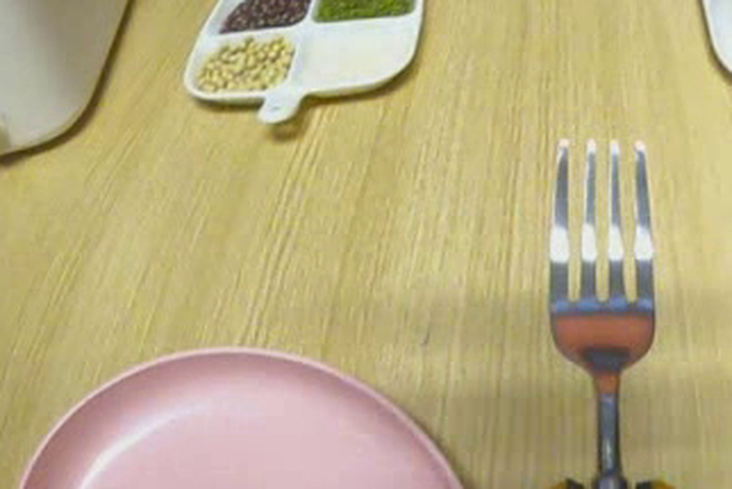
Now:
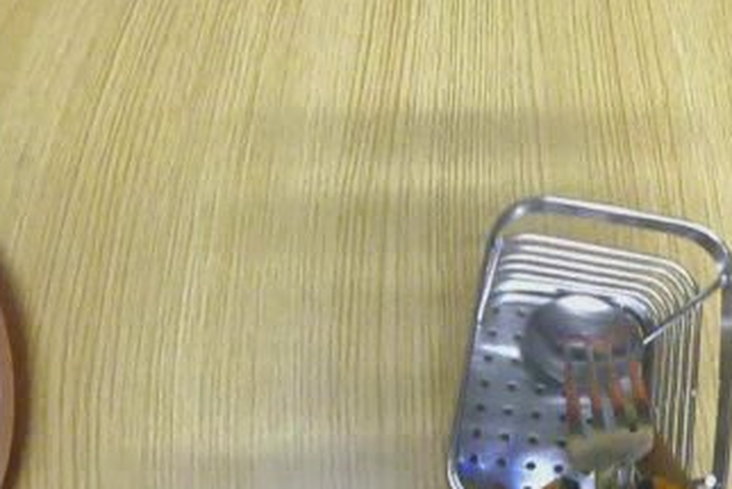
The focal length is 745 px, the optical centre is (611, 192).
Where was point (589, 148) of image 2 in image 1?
out of view
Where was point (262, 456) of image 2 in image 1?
out of view
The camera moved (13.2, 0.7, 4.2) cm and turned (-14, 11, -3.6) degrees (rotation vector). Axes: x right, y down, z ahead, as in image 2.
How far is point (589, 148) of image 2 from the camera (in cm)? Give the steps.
Match in image 1: out of view, so can't triangulate
Depth ~ 34.9 cm
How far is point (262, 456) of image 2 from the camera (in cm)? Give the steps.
Match in image 1: out of view, so can't triangulate
Depth ~ 25.0 cm
